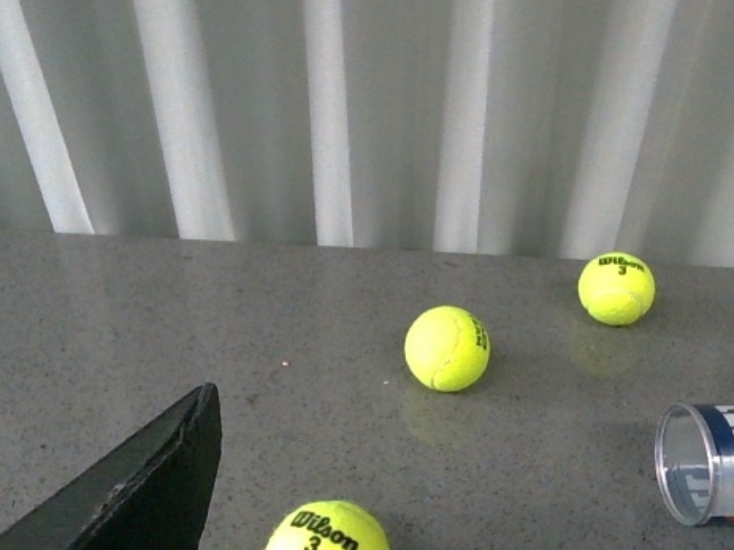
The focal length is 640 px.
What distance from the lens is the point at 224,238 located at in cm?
71.8

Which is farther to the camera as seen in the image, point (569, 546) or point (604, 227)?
point (604, 227)

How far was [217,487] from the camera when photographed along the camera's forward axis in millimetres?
420

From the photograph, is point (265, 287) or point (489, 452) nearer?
point (489, 452)

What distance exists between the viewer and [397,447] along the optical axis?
0.450 m

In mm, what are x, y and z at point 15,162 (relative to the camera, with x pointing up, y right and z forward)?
(124, -385, 723)

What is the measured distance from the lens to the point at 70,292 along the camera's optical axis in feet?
2.035

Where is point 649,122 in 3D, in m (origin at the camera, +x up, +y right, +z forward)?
(0.149, 0.276, 0.598)

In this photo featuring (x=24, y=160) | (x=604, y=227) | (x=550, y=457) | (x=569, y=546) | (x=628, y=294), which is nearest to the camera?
(x=569, y=546)

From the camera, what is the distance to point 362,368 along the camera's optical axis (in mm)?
527

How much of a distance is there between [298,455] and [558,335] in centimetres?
26.7

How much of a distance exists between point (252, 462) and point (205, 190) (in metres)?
0.341

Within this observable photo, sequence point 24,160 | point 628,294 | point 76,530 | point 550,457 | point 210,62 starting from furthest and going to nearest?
point 24,160 → point 210,62 → point 628,294 → point 550,457 → point 76,530

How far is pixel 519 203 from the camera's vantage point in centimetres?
67.9

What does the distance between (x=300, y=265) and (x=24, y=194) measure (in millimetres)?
338

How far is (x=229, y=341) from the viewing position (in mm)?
556

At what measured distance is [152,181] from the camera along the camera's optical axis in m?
0.722

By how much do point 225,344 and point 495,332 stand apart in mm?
239

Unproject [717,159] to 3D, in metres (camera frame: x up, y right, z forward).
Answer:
(0.123, 0.372, 0.643)

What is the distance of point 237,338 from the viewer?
0.560 meters

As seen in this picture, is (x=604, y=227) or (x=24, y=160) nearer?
(x=604, y=227)

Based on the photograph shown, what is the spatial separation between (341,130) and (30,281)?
1.099 feet

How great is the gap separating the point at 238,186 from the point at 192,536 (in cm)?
62.6
